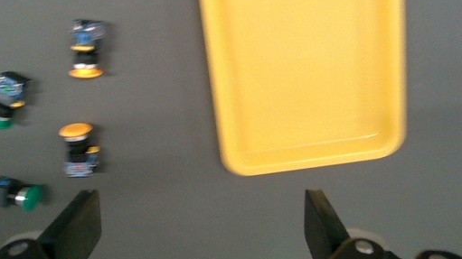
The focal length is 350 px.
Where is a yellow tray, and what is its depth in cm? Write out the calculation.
Position in the image: (303, 16)
Opposite edges: (208, 60), (403, 36)
Size in the image = √((403 − 208)² + (60 − 36)²) = 196 px
True size ≈ 27.1 cm
Distance = focal length × true size / size in the image = 350 × 27.1 / 196 = 48.4 cm
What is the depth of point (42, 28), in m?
0.50
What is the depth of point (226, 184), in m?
0.56
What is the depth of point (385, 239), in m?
0.58
